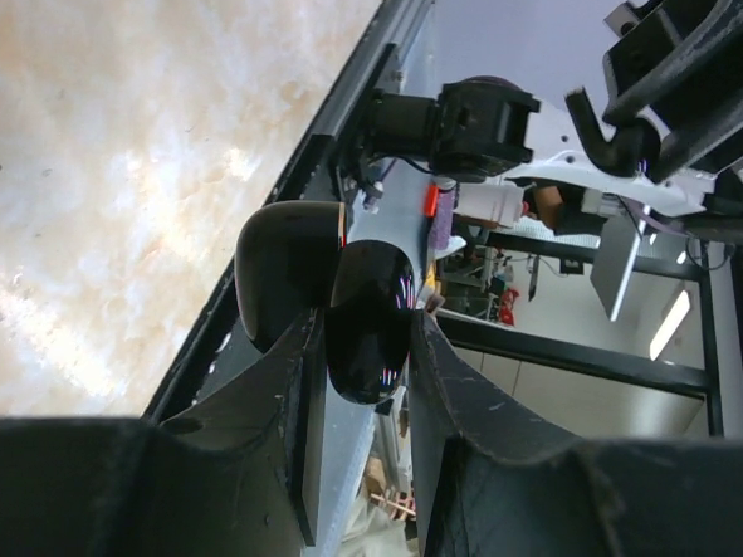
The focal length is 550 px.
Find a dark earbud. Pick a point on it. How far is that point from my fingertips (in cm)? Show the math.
Where the fingertips would meet: pixel (364, 326), depth ≈ 14.9 cm
Dark earbud: pixel (372, 302), depth ≈ 13.1 cm
Forward = object depth − fingertip depth = 13.1 − 14.9 = -1.8 cm
Right of the fingertips ≈ 0.2 cm
Down from the fingertips ≈ -0.8 cm
Distance = √(forward² + right² + down²) = √((-1.8)² + 0.2² + (-0.8)²) = 2.0 cm
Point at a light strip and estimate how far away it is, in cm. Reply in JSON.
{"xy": [675, 323], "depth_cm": 498.9}
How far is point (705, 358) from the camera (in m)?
4.228
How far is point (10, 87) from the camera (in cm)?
17.4
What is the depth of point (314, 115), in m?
0.425
